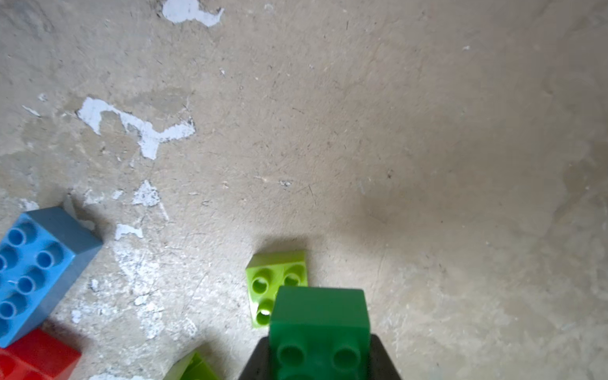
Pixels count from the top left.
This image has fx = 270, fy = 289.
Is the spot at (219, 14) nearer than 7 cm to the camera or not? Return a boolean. false
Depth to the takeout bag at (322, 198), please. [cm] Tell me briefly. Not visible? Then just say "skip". skip
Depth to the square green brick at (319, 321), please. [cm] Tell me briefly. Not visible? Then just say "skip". I'd say 8.2 cm.
